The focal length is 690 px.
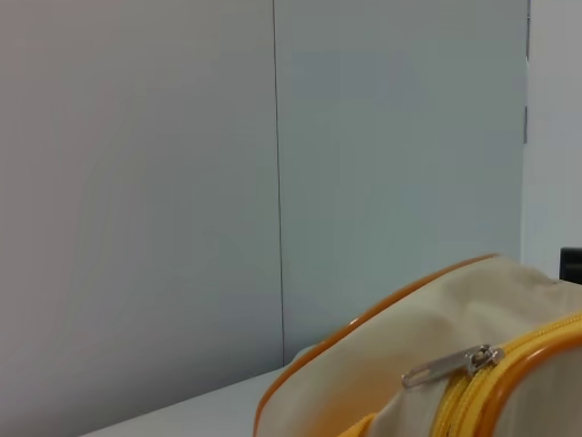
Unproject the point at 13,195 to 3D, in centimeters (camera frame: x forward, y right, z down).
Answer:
(44.2, -17.5, -1.4)

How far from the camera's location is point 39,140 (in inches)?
17.71

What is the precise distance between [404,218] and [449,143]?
0.11 metres

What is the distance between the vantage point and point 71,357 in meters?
0.48

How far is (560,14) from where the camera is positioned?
32.67 inches

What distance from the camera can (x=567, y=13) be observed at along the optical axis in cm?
82.5

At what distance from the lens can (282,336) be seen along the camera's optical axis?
2.016 ft

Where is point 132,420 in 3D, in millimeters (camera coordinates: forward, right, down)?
(474, -108, 139)

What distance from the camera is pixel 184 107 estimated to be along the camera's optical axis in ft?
1.72

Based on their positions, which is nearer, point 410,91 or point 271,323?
point 271,323

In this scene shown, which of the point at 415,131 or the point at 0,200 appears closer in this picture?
the point at 0,200

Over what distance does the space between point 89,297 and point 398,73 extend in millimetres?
382

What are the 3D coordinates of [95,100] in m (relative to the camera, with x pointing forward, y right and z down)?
(0.474, -0.132, -0.079)

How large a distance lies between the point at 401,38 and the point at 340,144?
13.4 centimetres

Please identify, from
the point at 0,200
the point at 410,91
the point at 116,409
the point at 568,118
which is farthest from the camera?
the point at 568,118

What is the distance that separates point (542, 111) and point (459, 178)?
0.520 ft

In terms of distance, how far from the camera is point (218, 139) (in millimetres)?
548

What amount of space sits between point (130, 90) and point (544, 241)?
1.922ft

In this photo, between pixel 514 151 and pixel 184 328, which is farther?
pixel 514 151

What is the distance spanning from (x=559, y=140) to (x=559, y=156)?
1.9 cm

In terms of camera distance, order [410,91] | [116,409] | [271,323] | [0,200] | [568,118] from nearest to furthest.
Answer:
[0,200] → [116,409] → [271,323] → [410,91] → [568,118]

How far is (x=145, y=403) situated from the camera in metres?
0.52

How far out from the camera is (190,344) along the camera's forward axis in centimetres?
54.6
